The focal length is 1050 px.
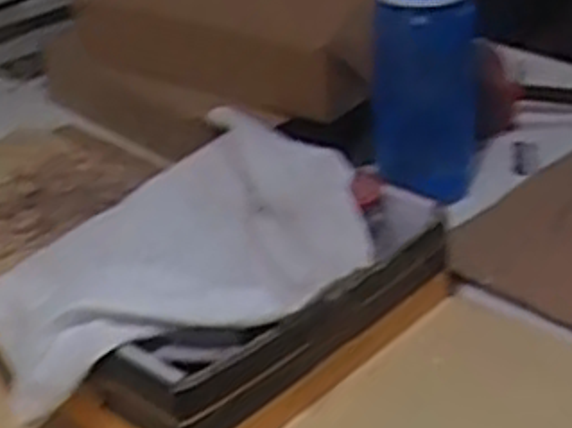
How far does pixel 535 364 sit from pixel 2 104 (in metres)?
0.813

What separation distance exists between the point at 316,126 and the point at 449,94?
15.2 cm

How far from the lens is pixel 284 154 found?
3.012ft

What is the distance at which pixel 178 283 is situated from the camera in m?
0.797

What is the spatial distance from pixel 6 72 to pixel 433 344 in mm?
796

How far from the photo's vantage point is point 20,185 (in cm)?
115.2

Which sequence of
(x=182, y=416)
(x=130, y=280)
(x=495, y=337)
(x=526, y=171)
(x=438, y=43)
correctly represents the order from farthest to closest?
(x=526, y=171) → (x=438, y=43) → (x=495, y=337) → (x=130, y=280) → (x=182, y=416)

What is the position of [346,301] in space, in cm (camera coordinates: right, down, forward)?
(4.6, 6.6, 78.8)

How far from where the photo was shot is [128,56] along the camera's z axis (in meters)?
1.186

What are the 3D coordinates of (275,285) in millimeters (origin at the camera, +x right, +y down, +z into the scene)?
(-8, 55, 810)

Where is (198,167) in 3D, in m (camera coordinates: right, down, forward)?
(-0.074, -0.040, 0.903)

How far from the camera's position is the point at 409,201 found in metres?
0.881

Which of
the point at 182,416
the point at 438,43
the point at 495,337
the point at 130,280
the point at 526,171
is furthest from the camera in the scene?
the point at 526,171

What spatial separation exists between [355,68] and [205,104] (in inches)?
7.45

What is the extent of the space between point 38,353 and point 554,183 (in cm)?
63.1

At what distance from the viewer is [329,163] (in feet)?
2.975

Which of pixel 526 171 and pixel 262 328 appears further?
pixel 526 171

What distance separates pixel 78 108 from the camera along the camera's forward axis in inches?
50.95

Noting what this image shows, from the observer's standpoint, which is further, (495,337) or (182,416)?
(495,337)

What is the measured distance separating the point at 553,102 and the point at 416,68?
333 millimetres

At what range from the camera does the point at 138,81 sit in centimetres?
119.3

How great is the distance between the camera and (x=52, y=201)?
1.109 meters

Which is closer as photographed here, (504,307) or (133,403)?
(133,403)
